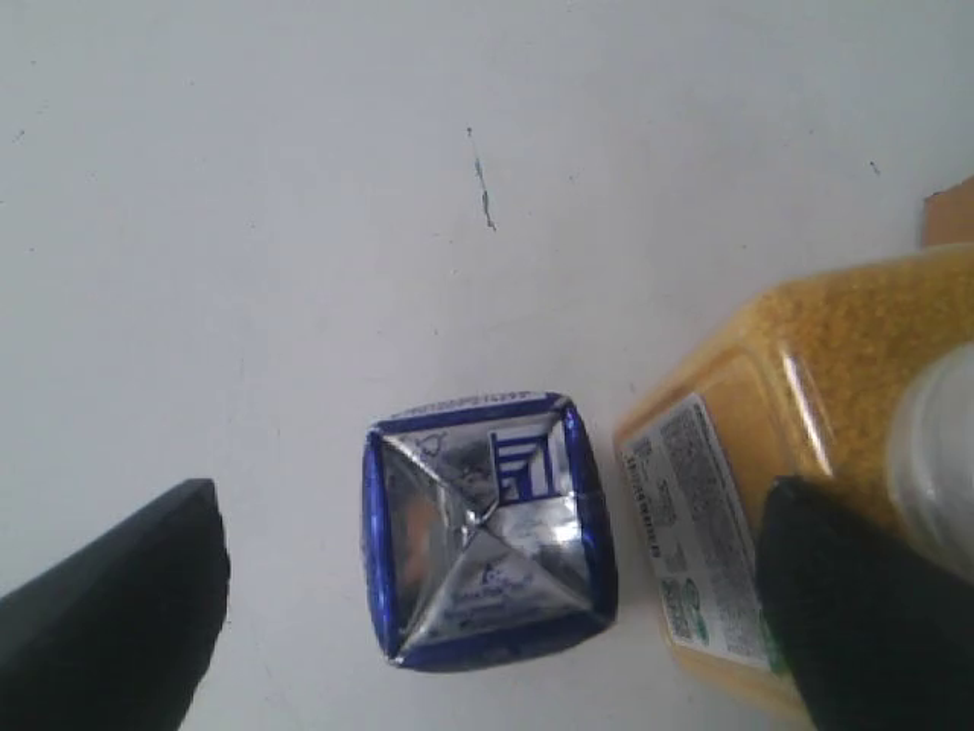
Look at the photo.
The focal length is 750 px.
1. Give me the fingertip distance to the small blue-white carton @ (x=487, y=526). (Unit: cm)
From the end effector fingertips to the small blue-white carton @ (x=487, y=526) it is 2.9 cm.
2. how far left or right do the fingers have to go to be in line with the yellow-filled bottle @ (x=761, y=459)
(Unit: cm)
To line the gripper up with the yellow-filled bottle @ (x=761, y=459), it needs to move 4.5 cm right.
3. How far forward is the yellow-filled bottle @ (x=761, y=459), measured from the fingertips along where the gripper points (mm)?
Only counting the approach direction, the yellow-filled bottle @ (x=761, y=459) is forward of the fingertip plane by 11 mm.
